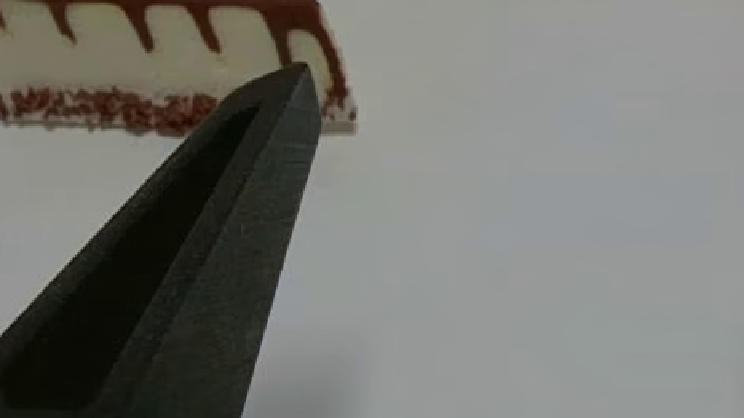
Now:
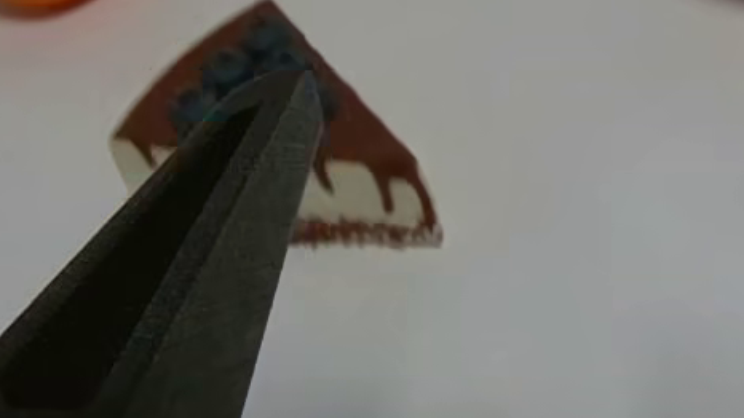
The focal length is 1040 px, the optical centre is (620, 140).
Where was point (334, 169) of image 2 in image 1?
[219, 20]
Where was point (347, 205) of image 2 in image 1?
[239, 73]
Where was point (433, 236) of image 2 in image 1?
[345, 117]
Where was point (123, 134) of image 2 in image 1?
out of view
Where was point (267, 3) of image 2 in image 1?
out of view
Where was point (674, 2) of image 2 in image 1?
out of view
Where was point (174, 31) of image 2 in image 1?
out of view
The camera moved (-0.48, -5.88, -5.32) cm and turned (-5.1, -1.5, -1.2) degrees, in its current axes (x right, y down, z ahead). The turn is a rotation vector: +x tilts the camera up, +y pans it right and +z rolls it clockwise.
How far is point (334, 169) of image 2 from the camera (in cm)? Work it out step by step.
Same point in image 1: (219, 20)
Lens distortion: small
Without the rotation = (219, 20) rotated by (5.1, 1.5, 1.2) degrees = (248, -82)
Shift in y = -82 − 169 = -251 px
Pixels from centre = -82 − 140 = -222 px
Depth = (focal length × move down − pixels from centre × move ahead) / shift = (1040 × (-5.88) − (-222) × (-5.32)) / (-251) = (-6115.2 − 1181.04) / (-251) = -7296.24 / (-251) = 29.1 cm
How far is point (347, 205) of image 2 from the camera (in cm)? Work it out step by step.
Same point in image 1: (239, 73)
Lens distortion: small
Without the rotation = (239, 73) rotated by (5.1, 1.5, 1.2) degrees = (268, -27)
Shift in y = -27 − 205 = -232 px
Pixels from centre = -27 − 140 = -167 px
Depth = (focal length × move down − pixels from centre × move ahead) / shift = (1040 × (-5.88) − (-167) × (-5.32)) / (-232) = (-6115.2 − 888.44) / (-232) = -7003.64 / (-232) = 30.2 cm
